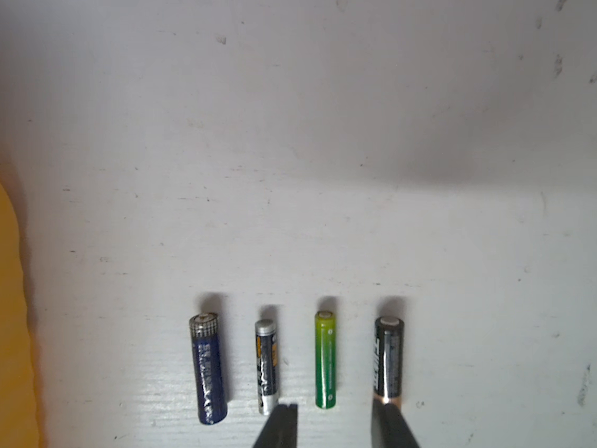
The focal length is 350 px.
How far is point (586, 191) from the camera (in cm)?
16.6
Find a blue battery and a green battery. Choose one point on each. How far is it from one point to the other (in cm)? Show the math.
Blue battery: pixel (212, 408), depth ≈ 16.4 cm
Green battery: pixel (325, 318), depth ≈ 16.4 cm
Offset in the image plane ≈ 6.5 cm
Depth offset = 16.4 − 16.4 = 0.0 cm
Total distance = √(offset in the image plane² + depth offset²) = √(6.5² + 0.0²) = 6.5 cm
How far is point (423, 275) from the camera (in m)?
0.170
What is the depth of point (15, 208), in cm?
16.3
